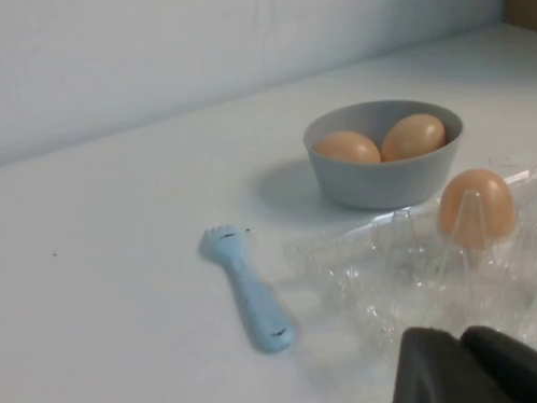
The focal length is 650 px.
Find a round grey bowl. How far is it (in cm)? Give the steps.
Pixel: (394, 184)
Endpoints: (309, 154), (454, 154)
Size in the image = 454 - 309 = 145 px
True size ≈ 11.0 cm
Distance from the camera = focal length * true size / size in the image = 650 * 11.0 / 145 = 49.3 cm
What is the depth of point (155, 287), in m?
0.490
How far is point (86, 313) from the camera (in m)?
0.479
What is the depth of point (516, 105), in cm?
65.5
